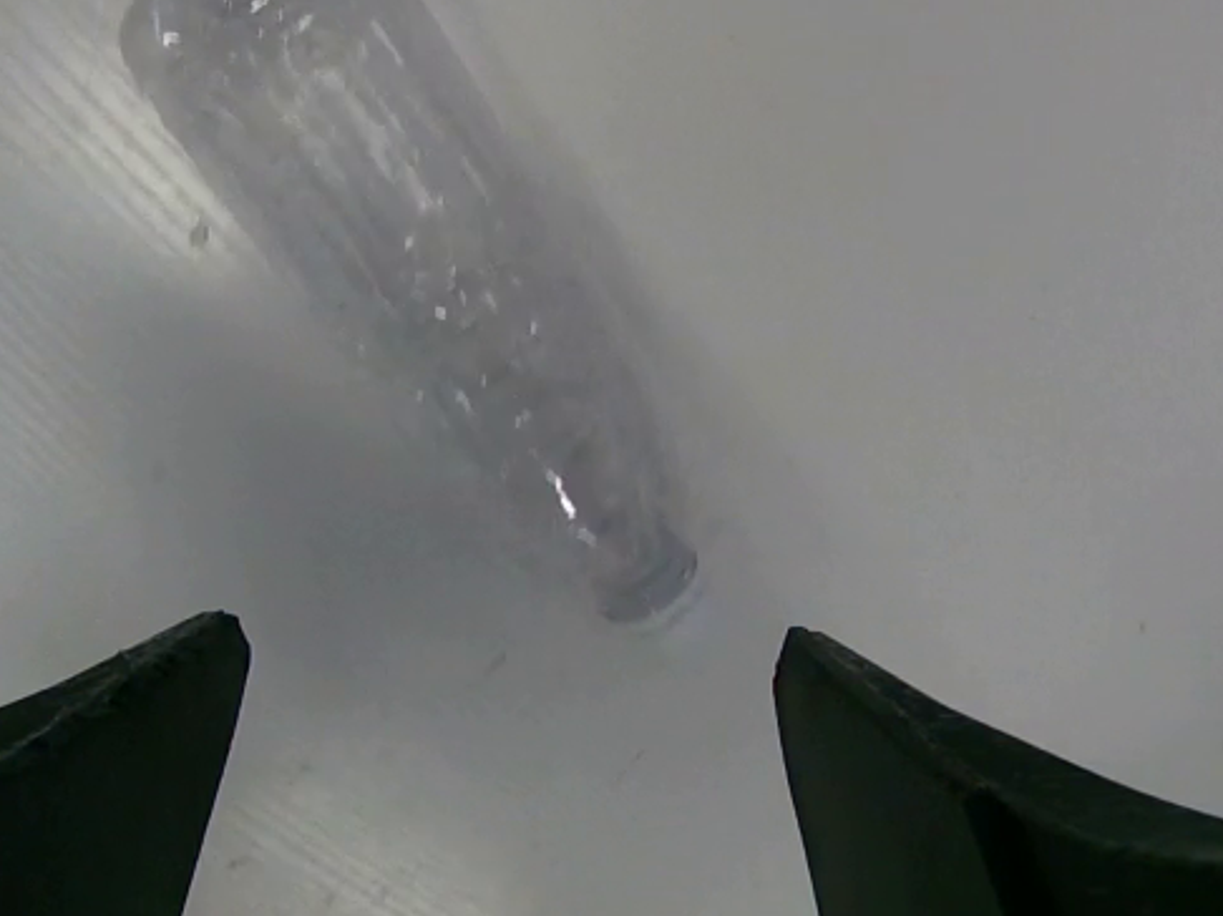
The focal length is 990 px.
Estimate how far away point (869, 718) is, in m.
0.110
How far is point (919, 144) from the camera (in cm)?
29.1
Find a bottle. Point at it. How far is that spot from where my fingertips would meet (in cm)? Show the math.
Where the fingertips would meet: at (505, 638), depth ≈ 14.9 cm
Bottle: at (285, 46), depth ≈ 21.1 cm
Forward = object depth − fingertip depth = 21.1 − 14.9 = 6.2 cm
Right of the fingertips ≈ -5.0 cm
Down from the fingertips ≈ -12.0 cm
Distance = √(forward² + right² + down²) = √(6.2² + (-5.0)² + (-12.0)²) = 14.4 cm
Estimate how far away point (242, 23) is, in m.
0.204
